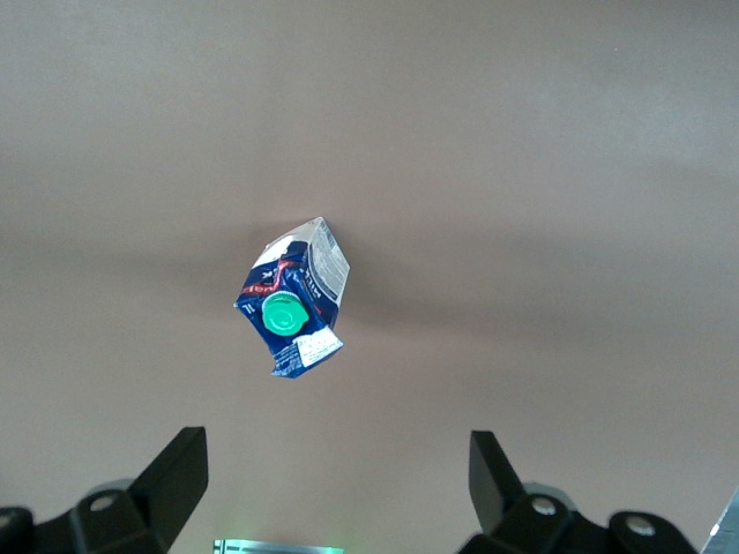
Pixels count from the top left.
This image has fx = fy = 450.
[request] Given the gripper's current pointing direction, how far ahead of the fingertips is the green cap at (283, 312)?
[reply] Depth-wise, along the approach, the green cap at (283, 312) lies in front of the fingers by 18.5cm.
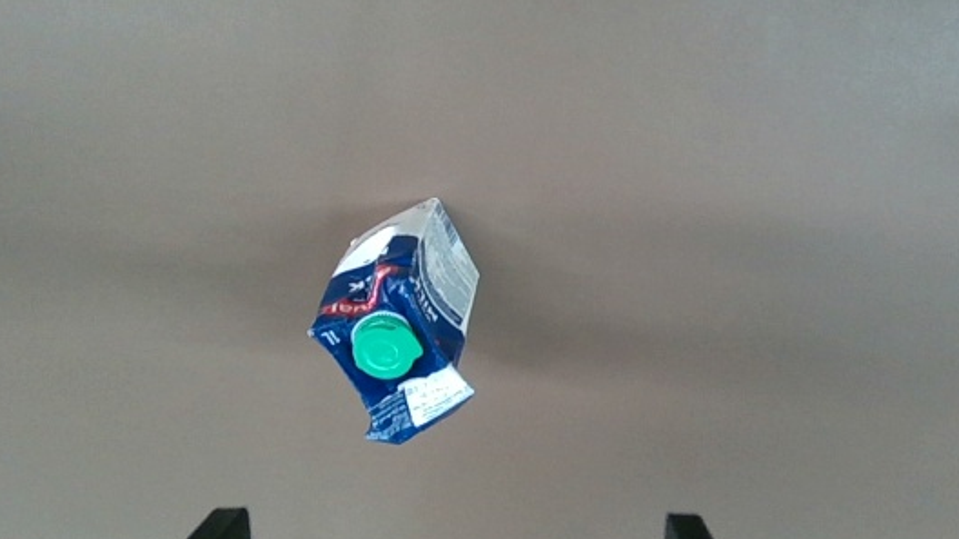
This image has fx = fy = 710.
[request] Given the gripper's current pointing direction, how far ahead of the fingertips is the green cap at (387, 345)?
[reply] Depth-wise, along the approach, the green cap at (387, 345) lies in front of the fingers by 19.7cm.
